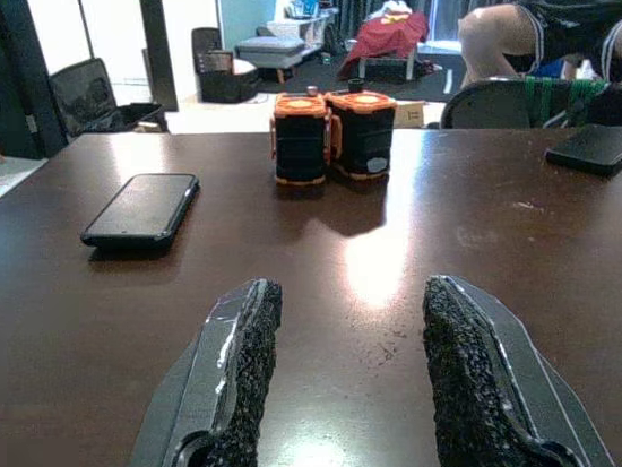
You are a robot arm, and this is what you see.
Question: Distance of the orange-and-black blocks located at (x=364, y=138) from the lens? Answer in cm.
Answer: 51.7

Question: How far is pixel (x=208, y=349) from me, looking through this camera? Answer in cm.
Answer: 8.2

Question: When you look at this picture and think about how far things are from the camera, which would you say is nearer, pixel (x=566, y=83) or pixel (x=610, y=379)?
Answer: pixel (x=610, y=379)

Question: So how far away from us is pixel (x=86, y=412) in this picture? Answer in cm.
Answer: 24.9

Question: Let me check the distance from the orange-and-black blocks located at (x=364, y=138) to pixel (x=566, y=83). Answer in cm.
Answer: 56.0

Question: Pixel (x=614, y=261) — depth? Answer in cm.
Answer: 38.9

Question: Estimate the real-world distance between pixel (x=621, y=451) and pixel (x=208, y=349). Answer in cm.
Answer: 24.3

